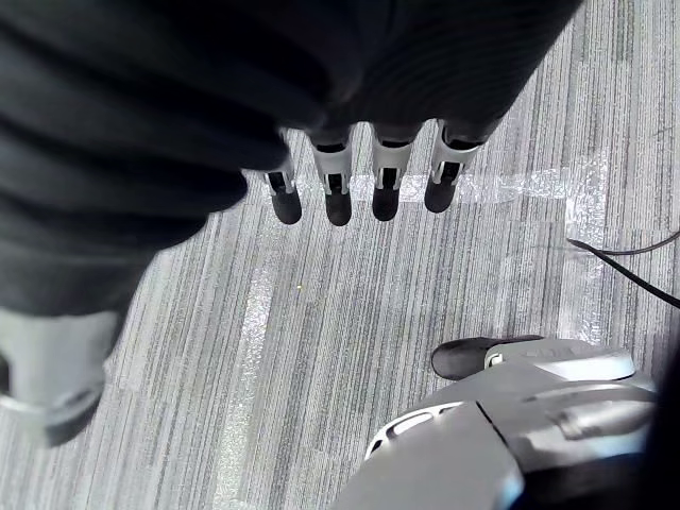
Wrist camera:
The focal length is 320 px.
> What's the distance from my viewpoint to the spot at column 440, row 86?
Approx. 7.3 cm
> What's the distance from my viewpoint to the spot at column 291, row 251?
Approx. 63.9 cm
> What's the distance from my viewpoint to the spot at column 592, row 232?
Approx. 52.6 cm
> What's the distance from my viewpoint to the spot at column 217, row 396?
Approx. 63.2 cm
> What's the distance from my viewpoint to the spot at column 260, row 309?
Approx. 63.7 cm
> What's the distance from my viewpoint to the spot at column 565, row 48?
Approx. 57.2 cm
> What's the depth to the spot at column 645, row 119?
Approx. 52.6 cm
